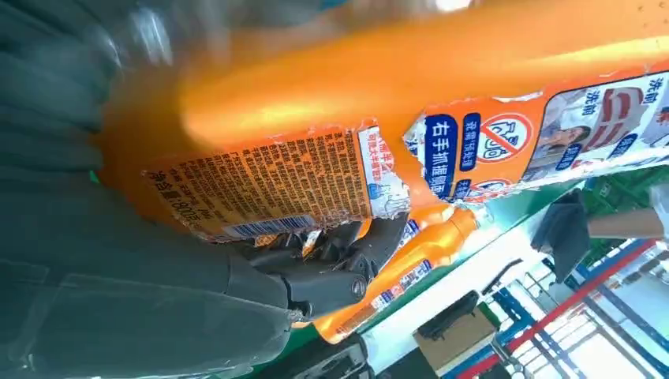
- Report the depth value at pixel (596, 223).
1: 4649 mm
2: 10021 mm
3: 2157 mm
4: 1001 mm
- 4: 1001 mm
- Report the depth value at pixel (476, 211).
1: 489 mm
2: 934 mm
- 1: 489 mm
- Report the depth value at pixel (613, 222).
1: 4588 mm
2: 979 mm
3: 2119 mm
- 2: 979 mm
